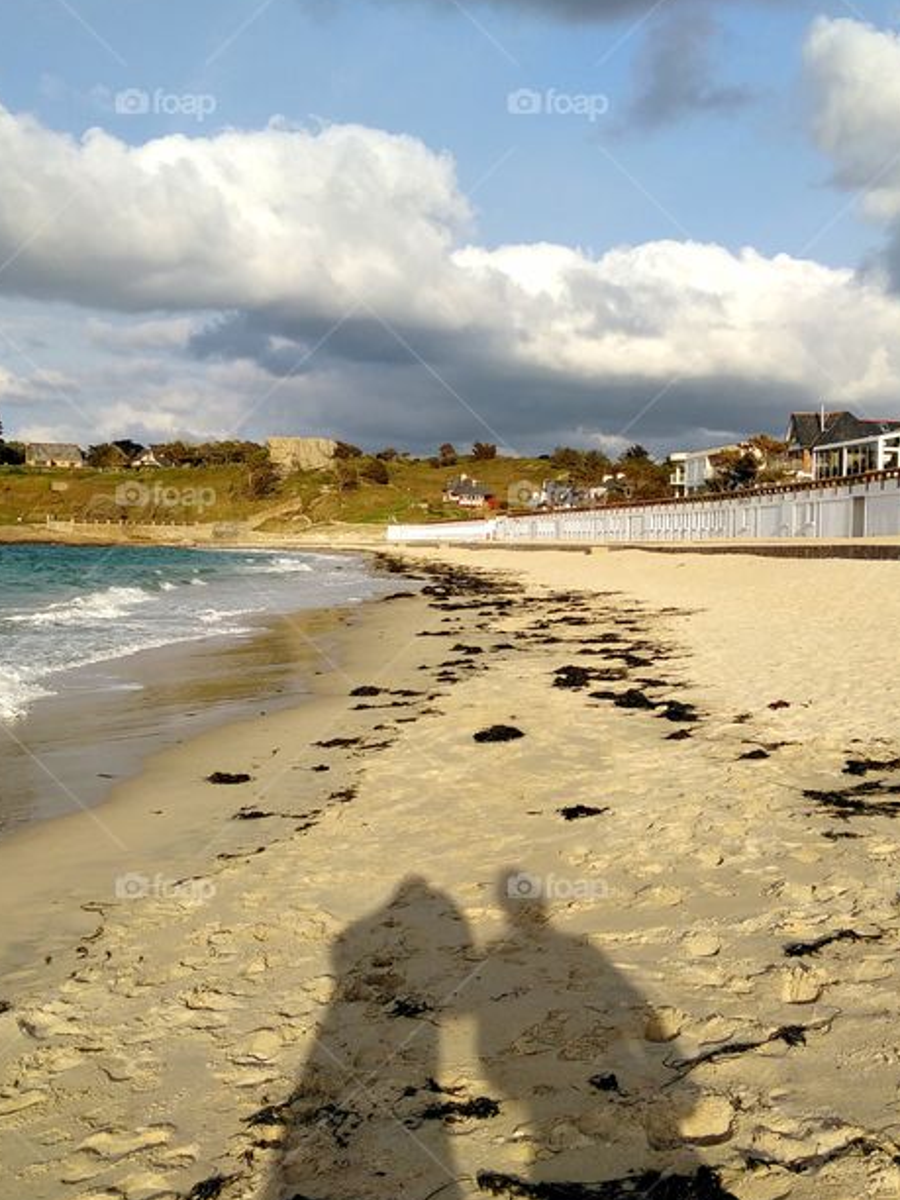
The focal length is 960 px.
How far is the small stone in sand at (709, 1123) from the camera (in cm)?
325.2
